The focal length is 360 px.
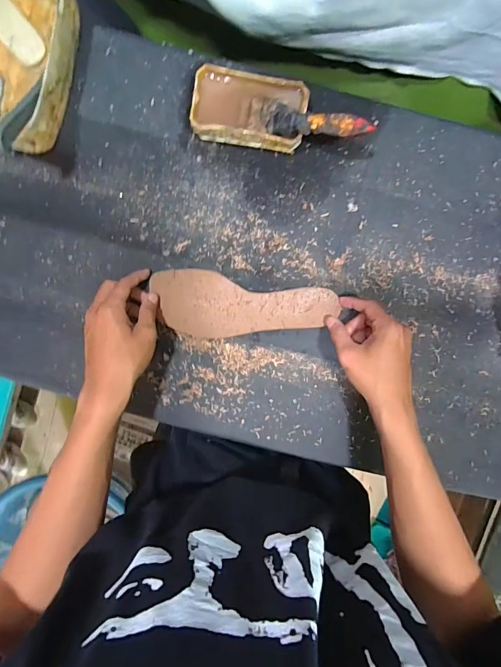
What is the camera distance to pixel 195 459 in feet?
1.64

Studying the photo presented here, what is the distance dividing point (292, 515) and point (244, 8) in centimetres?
65.4

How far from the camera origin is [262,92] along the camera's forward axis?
400 millimetres

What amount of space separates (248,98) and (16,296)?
15.20 inches

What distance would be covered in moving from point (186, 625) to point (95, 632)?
51 millimetres

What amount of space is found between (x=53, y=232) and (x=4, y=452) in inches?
40.36

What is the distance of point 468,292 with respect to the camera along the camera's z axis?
1.622 feet

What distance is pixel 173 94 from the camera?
1.406ft

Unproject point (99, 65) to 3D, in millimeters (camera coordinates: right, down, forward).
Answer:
(-179, -317, 424)

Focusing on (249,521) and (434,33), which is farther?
(434,33)

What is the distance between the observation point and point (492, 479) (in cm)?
50.3

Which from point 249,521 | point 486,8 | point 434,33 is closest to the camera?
point 249,521

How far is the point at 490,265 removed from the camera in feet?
1.59

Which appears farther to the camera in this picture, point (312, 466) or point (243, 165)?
point (312, 466)

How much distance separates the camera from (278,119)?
0.39 m

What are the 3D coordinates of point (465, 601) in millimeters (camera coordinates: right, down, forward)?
(197, 245, 331)

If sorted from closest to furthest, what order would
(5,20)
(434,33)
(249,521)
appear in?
(249,521), (5,20), (434,33)

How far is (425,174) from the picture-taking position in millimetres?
437

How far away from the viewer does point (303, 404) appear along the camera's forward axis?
1.628 ft

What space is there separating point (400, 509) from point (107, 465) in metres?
0.31

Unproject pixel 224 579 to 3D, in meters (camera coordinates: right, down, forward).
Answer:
(-0.018, 0.172, 0.257)

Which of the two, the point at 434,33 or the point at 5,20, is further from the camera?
the point at 434,33

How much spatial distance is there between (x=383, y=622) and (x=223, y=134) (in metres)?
0.46
